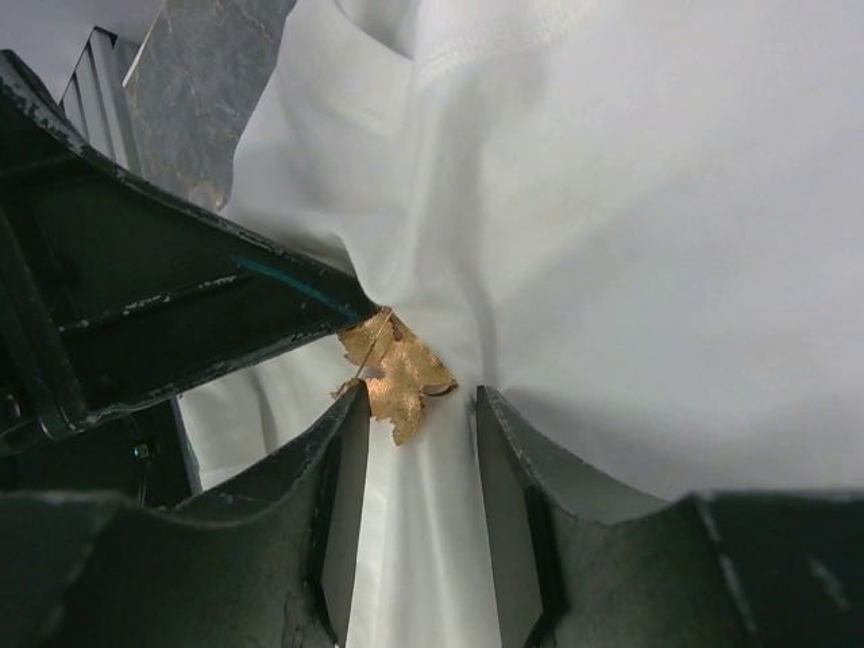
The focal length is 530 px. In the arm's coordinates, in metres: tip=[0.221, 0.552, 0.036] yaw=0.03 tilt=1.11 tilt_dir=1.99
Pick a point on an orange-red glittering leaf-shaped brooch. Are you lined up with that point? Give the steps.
Orange-red glittering leaf-shaped brooch: at (380, 344)
Spot straight below the gripper: (443, 398)
Gap right in the image ~ -0.019 m
Gap up in the image ~ 0.017 m
Image right, in the arm's axes = (cos(yaw), sin(yaw)) = (cos(0.03), sin(0.03)) = (1.000, 0.030)
Image up, in the arm's axes = (-sin(yaw), cos(yaw)) = (-0.030, 1.000)
Move = gap right * image right + gap up * image up = -0.019 * (1.000, 0.030) + 0.017 * (-0.030, 1.000) = (-0.020, 0.016) m
Target = tip + move = (0.221, 0.552) + (-0.020, 0.016) = (0.201, 0.568) m
Distance to move = sqrt((-0.020)**2 + 0.016**2) = 0.026 m
Lined up (within 0.02 m)? 0.026 >= 0.02, so no
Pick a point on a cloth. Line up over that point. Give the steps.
Cloth: at (601, 199)
Spot straight below the gripper: (443, 398)
Gap right in the image ~ 0.048 m
Gap up in the image ~ 0.052 m
Image right, in the arm's axes = (cos(yaw), sin(yaw)) = (cos(0.03), sin(0.03)) = (1.000, 0.030)
Image up, in the arm's axes = (-sin(yaw), cos(yaw)) = (-0.030, 1.000)
Move = gap right * image right + gap up * image up = 0.048 * (1.000, 0.030) + 0.052 * (-0.030, 1.000) = (0.046, 0.053) m
Target = tip + move = (0.221, 0.552) + (0.046, 0.053) = (0.267, 0.605) m
Distance to move = sqrt(0.046**2 + 0.053**2) = 0.070 m
Lined up to begin with (within 0.02 m)? 0.070 >= 0.02, so no
